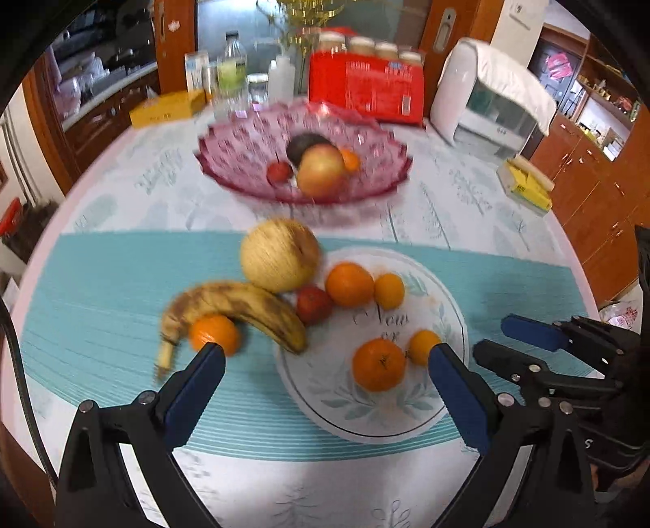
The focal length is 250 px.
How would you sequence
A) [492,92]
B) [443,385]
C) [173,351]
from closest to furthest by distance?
[443,385] < [173,351] < [492,92]

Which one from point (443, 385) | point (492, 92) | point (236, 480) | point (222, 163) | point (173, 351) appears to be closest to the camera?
point (443, 385)

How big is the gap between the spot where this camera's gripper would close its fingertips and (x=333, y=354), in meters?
0.093

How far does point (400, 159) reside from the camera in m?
0.293

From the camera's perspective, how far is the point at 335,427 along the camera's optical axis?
181 mm

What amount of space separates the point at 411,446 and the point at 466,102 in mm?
616

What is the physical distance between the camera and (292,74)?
1.412 ft

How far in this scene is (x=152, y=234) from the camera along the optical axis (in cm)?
25.7

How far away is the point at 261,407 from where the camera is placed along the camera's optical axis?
183 mm

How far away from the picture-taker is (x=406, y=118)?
474 mm

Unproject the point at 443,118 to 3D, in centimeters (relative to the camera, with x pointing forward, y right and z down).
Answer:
(47.6, 29.7, -38.7)

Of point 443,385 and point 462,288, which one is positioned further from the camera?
point 462,288

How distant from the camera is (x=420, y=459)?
16.8cm

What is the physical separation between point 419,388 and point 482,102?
1.918 feet

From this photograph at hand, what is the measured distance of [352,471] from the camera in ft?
0.528

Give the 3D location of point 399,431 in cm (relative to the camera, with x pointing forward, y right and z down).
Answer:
(18.3, 6.8, 13.8)

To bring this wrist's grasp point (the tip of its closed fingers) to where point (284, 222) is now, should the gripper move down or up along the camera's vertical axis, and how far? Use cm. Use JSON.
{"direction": "up", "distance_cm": 8.0}

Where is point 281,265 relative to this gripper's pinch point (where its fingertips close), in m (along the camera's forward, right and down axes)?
(0.062, -0.032, -0.043)

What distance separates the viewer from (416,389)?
20.5 centimetres

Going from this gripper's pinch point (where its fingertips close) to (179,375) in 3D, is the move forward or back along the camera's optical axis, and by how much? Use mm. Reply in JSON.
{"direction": "back", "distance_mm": 52}

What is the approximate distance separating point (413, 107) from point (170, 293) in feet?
1.968

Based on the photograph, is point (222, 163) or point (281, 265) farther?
point (222, 163)

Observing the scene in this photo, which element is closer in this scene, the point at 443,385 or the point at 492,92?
the point at 443,385

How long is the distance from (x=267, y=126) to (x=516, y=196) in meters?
0.531

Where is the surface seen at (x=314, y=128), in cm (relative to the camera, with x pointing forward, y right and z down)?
(36.7, -1.5, -24.7)

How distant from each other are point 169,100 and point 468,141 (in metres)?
0.736

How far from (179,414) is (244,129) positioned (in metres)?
0.381
